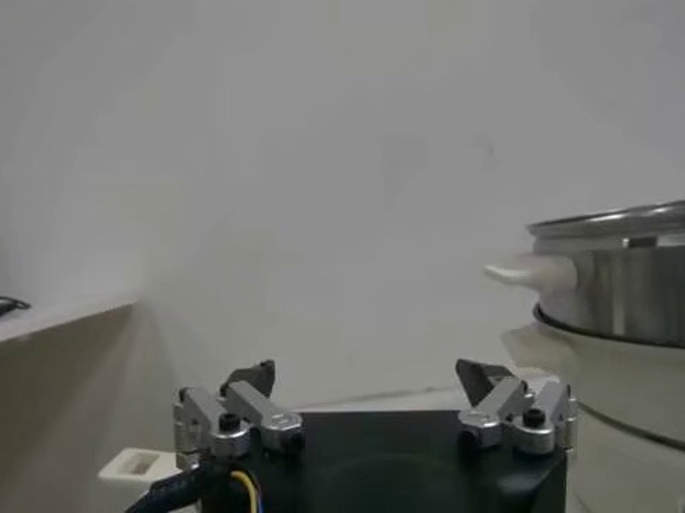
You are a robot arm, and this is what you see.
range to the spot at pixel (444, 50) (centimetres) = 62.5
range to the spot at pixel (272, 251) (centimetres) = 67.0
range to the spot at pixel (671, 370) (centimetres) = 24.5
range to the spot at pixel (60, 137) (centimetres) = 69.3
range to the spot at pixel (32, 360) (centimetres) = 72.6
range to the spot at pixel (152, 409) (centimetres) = 71.1
